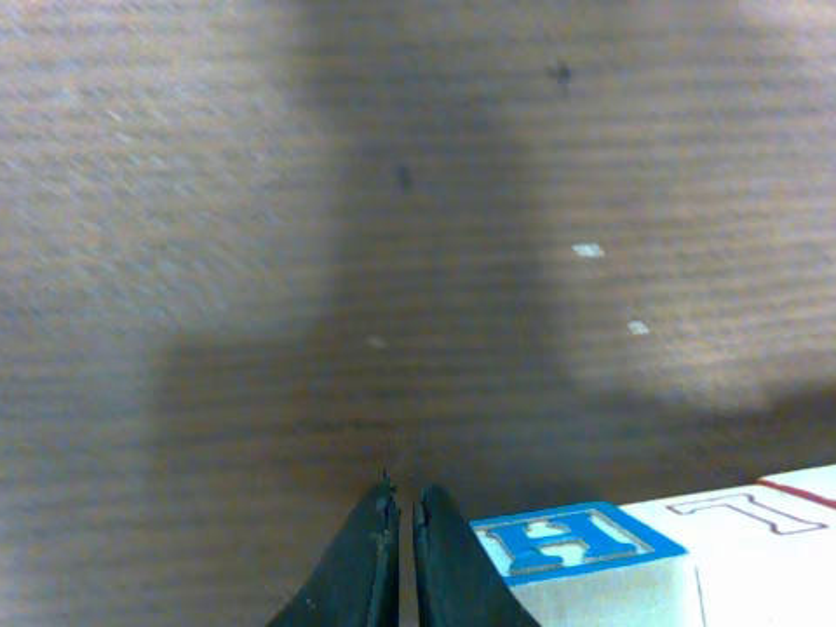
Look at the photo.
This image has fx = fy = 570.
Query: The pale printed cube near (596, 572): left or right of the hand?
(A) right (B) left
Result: (A)
